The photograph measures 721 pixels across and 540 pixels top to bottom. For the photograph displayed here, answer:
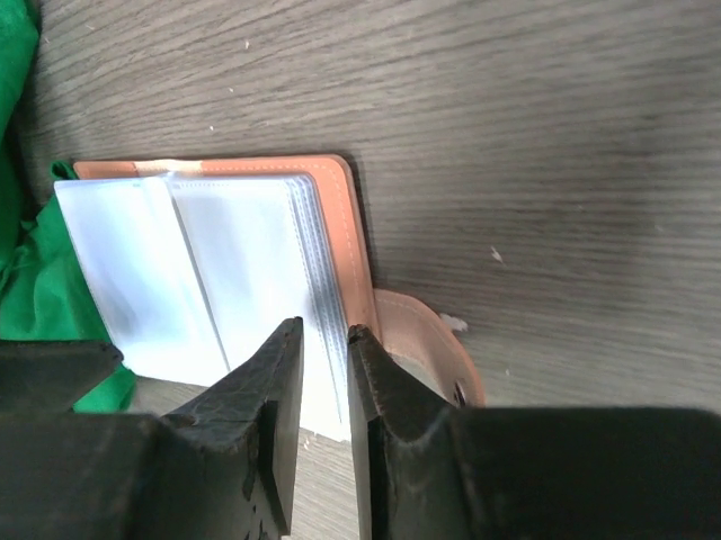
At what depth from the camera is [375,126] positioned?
0.399 feet

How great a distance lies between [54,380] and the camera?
8.12 inches

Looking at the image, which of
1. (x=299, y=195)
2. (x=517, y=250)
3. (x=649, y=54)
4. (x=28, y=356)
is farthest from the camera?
(x=28, y=356)

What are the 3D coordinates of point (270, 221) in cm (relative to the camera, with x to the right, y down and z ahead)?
(-2.7, -1.5, 14.8)

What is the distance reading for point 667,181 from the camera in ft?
0.30

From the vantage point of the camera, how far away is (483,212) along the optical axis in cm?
11.6

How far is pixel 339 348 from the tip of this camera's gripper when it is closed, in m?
0.01

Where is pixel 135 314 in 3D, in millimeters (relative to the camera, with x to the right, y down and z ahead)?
(-100, 20, 210)

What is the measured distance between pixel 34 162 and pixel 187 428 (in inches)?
9.51

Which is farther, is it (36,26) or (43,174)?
(43,174)

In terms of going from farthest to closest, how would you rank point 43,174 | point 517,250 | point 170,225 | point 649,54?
point 43,174, point 170,225, point 517,250, point 649,54

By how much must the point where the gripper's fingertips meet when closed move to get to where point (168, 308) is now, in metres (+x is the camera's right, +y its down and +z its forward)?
(-0.068, -0.004, 0.048)

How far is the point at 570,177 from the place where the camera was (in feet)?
0.33

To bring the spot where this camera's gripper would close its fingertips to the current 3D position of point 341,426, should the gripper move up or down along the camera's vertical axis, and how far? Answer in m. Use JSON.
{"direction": "down", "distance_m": 0.037}

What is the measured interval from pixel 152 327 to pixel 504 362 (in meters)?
0.15

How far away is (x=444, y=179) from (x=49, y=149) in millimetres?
207

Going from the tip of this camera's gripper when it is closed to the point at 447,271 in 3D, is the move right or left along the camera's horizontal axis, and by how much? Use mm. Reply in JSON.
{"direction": "right", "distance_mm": 34}

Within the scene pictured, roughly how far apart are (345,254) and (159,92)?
8.9 cm

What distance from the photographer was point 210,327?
0.19 meters

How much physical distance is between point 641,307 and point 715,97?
42 millimetres

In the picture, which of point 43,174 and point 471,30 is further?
point 43,174

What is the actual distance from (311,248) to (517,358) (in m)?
0.07

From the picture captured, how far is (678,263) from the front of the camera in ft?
0.32

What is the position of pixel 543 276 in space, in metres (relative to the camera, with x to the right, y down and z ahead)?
(0.042, 0.001, 0.114)

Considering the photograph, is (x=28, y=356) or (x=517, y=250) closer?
(x=517, y=250)

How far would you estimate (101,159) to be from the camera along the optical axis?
204mm

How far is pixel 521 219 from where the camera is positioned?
111 millimetres
